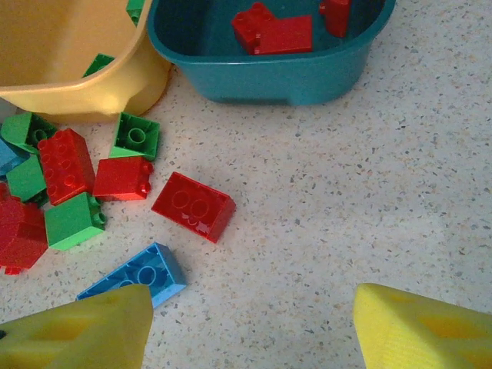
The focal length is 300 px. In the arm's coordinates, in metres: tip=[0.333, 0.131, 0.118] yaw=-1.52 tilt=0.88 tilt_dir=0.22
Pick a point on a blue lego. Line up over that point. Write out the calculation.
Blue lego: at (154, 268)
Going straight down, the gripper lands at: (286, 308)
Offset right in the picture ~ -0.079 m
Offset up in the picture ~ 0.023 m
Picture right, in the arm's axes = (cos(yaw), sin(yaw)) = (cos(-1.52), sin(-1.52)) = (0.051, -0.999)
Picture up, in the arm's axes = (-sin(yaw), cos(yaw)) = (0.999, 0.051)
Move = offset right * picture right + offset up * picture up = -0.079 * (0.051, -0.999) + 0.023 * (0.999, 0.051) = (0.019, 0.080) m
New position = tip + move = (0.333, 0.131) + (0.019, 0.080) = (0.352, 0.211) m
Length of the move = sqrt(0.019**2 + 0.080**2) = 0.082 m
Lined up before the move (within 0.02 m)? 0.082 >= 0.02, so no
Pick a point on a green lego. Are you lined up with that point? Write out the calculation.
Green lego: at (137, 134)
Going straight down, the gripper lands at: (286, 308)
Offset right in the picture ~ -0.111 m
Offset up in the picture ~ 0.131 m
Picture right, in the arm's axes = (cos(yaw), sin(yaw)) = (cos(-1.52), sin(-1.52)) = (0.051, -0.999)
Picture up, in the arm's axes = (-sin(yaw), cos(yaw)) = (0.999, 0.051)
Move = offset right * picture right + offset up * picture up = -0.111 * (0.051, -0.999) + 0.131 * (0.999, 0.051) = (0.125, 0.118) m
New position = tip + move = (0.333, 0.131) + (0.125, 0.118) = (0.458, 0.249) m
Length of the move = sqrt(0.125**2 + 0.118**2) = 0.172 m
Lined up (within 0.02 m)? 0.172 >= 0.02, so no
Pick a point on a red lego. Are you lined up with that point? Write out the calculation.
Red lego: at (197, 207)
Going straight down, the gripper lands at: (286, 308)
Offset right in the picture ~ -0.054 m
Offset up in the picture ~ 0.063 m
Picture right, in the arm's axes = (cos(yaw), sin(yaw)) = (cos(-1.52), sin(-1.52)) = (0.051, -0.999)
Picture up, in the arm's axes = (-sin(yaw), cos(yaw)) = (0.999, 0.051)
Move = offset right * picture right + offset up * picture up = -0.054 * (0.051, -0.999) + 0.063 * (0.999, 0.051) = (0.060, 0.057) m
New position = tip + move = (0.333, 0.131) + (0.060, 0.057) = (0.393, 0.188) m
Length of the move = sqrt(0.060**2 + 0.057**2) = 0.083 m
Lined up (within 0.02 m)? 0.083 >= 0.02, so no
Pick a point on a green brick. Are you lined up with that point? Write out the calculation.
Green brick: at (75, 221)
Going straight down, the gripper lands at: (286, 308)
Offset right in the picture ~ -0.154 m
Offset up in the picture ~ 0.062 m
Picture right, in the arm's axes = (cos(yaw), sin(yaw)) = (cos(-1.52), sin(-1.52)) = (0.051, -0.999)
Picture up, in the arm's axes = (-sin(yaw), cos(yaw)) = (0.999, 0.051)
Move = offset right * picture right + offset up * picture up = -0.154 * (0.051, -0.999) + 0.062 * (0.999, 0.051) = (0.054, 0.157) m
New position = tip + move = (0.333, 0.131) + (0.054, 0.157) = (0.387, 0.288) m
Length of the move = sqrt(0.054**2 + 0.157**2) = 0.166 m
Lined up (within 0.02 m)? 0.166 >= 0.02, so no
